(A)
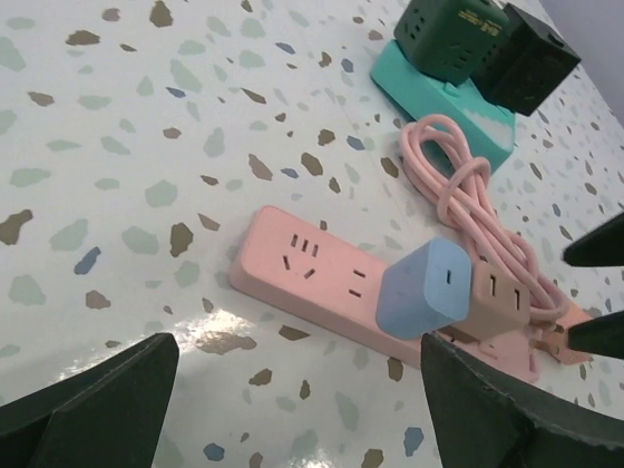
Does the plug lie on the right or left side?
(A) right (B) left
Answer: (A) right
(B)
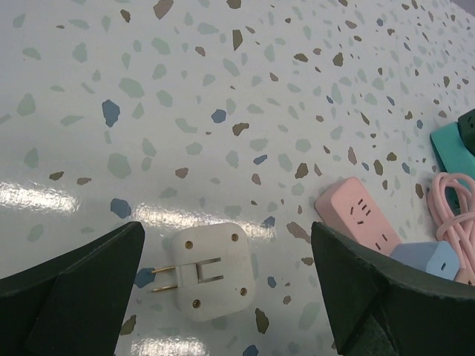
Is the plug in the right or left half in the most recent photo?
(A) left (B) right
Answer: (B) right
